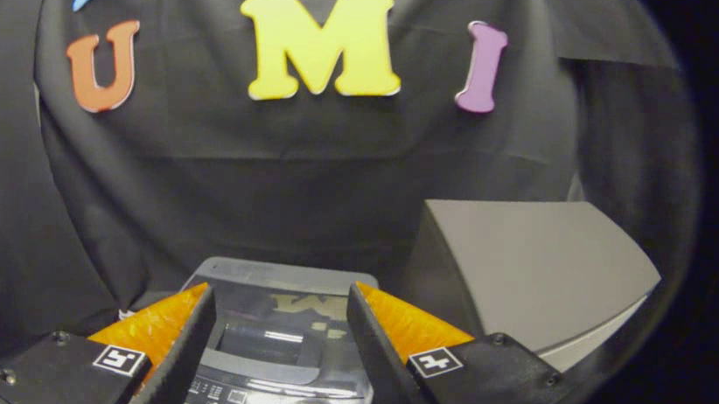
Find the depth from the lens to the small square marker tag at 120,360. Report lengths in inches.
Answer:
2in
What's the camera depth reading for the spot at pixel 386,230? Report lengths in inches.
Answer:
22in
